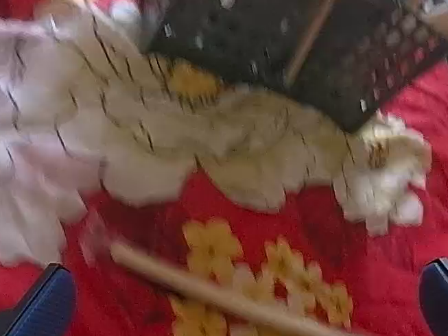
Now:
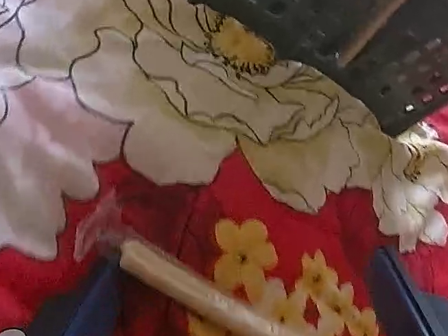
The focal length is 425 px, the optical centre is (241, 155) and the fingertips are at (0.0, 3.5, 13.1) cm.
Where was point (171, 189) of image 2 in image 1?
[144, 206]
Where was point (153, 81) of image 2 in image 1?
[121, 126]
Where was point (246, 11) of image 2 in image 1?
[193, 52]
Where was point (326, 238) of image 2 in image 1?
[288, 229]
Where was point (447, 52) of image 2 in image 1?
[379, 51]
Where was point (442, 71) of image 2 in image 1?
[379, 69]
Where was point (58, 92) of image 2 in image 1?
[49, 147]
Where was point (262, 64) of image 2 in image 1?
[212, 95]
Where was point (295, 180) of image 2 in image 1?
[254, 185]
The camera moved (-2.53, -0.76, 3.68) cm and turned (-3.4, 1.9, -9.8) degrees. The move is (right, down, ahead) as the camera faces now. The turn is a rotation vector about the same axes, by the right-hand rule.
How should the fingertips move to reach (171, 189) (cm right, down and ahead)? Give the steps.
Match in image 1: (144, 206)
Lens distortion: small
With the camera's turn undone = (144, 206) rotated by (3.4, -1.9, 9.8) degrees = (124, 163)
Parallax in x = 124 - 171 = -47 px
Pixels from centre = 124 - 241 = -117 px
Depth = (focal length * move right - pixels from centre * move ahead) / parallax = (425 * (-2.53) - (-117) * 3.68) / (-47) = (-1075.25 - (-430.56)) / (-47) = -644.69 / (-47) = 13.7 cm
Right of the camera = (x - centre x) * depth / focal length = (171 - 241) * 13.7 / 425 = -2.3 cm
Down from the camera = (y - centre y) * depth / focal length = (189 - 155) * 13.7 / 425 = 1.1 cm
From the fingertips = (right, down, depth) - fingertips = (-2.3, 1.1, 13.7) - (0.0, 3.5, 13.1) = (-2.3, -2.4, 0.6) cm
Is that point where the fingertips would close? no
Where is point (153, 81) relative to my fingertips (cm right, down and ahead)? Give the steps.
Match in image 1: (121, 126)
Lens distortion: small
With the camera's turn undone = (121, 126) rotated by (3.4, -1.9, 9.8) degrees = (114, 79)
Parallax in x = 114 - 153 = -39 px
Pixels from centre = 114 - 241 = -127 px
Depth = (focal length * move right - pixels from centre * move ahead) / parallax = (425 * (-2.53) - (-127) * 3.68) / (-39) = (-1075.25 - (-467.36)) / (-39) = -607.89 / (-39) = 15.6 cm
Right of the camera = (x - centre x) * depth / focal length = (153 - 241) * 15.6 / 425 = -3.2 cm
Down from the camera = (y - centre y) * depth / focal length = (81 - 155) * 15.6 / 425 = -2.7 cm
From the fingertips = (right, down, depth) - fingertips = (-3.2, -2.7, 15.6) - (0.0, 3.5, 13.1) = (-3.2, -6.2, 2.5) cm
Is that point where the fingertips would close? no
